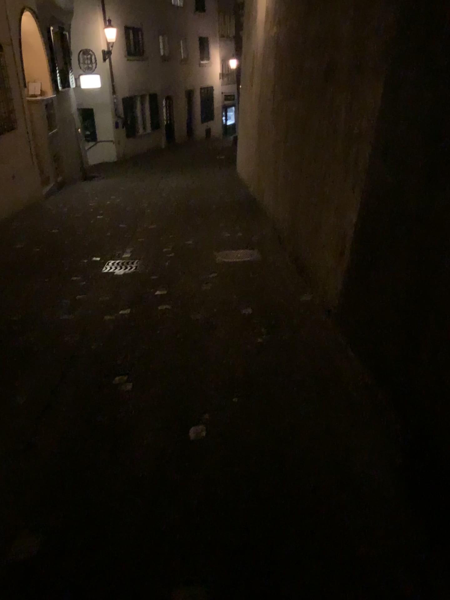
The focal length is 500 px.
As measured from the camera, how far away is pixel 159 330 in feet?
11.6

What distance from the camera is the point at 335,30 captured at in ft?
10.8

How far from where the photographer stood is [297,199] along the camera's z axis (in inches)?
184

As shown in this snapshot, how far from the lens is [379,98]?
236 centimetres

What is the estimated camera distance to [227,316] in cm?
372

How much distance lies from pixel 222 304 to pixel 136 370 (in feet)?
3.89

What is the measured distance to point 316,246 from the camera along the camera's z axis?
3.94m

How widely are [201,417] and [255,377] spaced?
48cm

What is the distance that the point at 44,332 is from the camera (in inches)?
141

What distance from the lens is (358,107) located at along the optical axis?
2789 mm

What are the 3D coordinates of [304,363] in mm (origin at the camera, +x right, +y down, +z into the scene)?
(475, 411, 2920)

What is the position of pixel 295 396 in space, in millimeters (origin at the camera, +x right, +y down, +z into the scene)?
(370, 533, 2576)

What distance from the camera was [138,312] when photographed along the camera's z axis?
12.9 feet

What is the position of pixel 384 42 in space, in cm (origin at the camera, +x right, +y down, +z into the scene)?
(75, -118, 233)
